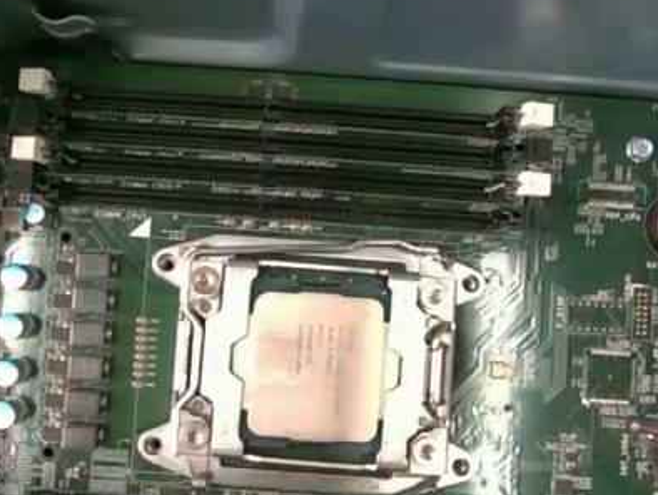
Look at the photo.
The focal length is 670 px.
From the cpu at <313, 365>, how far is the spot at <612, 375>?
approx. 3.7 in
